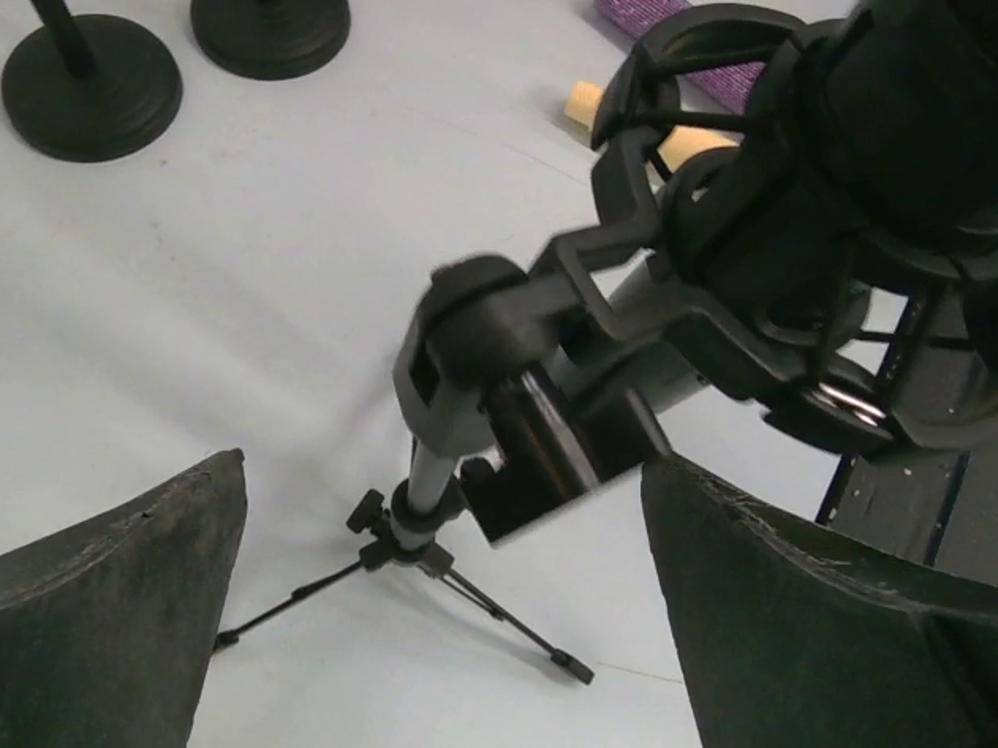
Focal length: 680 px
Q1. whats the distance to the small tripod stand seen at (427, 560) from the gripper fingers
Roughly is fine.
A1. 7 inches

